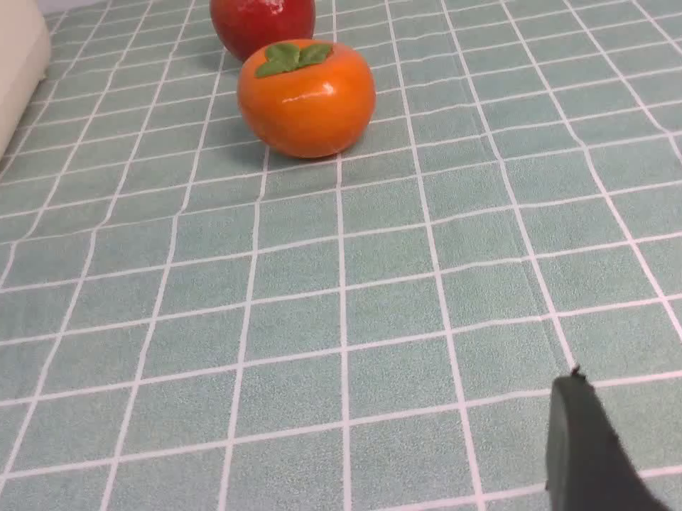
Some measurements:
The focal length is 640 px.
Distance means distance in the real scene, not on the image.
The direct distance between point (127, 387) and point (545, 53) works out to thirty-eight centimetres.
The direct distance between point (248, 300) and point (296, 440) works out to ten centimetres.
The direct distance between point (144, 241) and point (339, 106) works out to fifteen centimetres.
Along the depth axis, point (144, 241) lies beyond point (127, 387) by nine centimetres.
